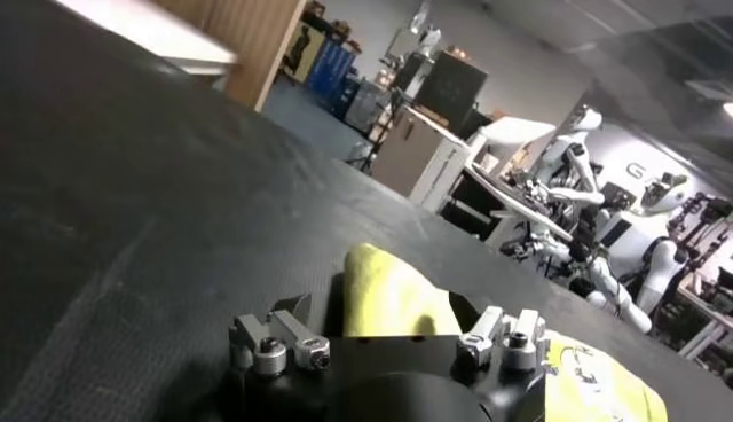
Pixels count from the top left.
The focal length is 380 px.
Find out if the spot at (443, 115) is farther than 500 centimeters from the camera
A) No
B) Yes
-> A
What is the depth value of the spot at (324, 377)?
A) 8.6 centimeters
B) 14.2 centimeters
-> B
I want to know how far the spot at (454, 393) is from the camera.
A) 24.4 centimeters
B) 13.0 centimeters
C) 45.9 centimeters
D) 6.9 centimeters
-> B
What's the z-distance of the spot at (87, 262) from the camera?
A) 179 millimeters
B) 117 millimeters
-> A
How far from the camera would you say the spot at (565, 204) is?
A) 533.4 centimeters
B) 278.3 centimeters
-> B
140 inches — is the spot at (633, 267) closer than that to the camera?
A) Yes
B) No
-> A
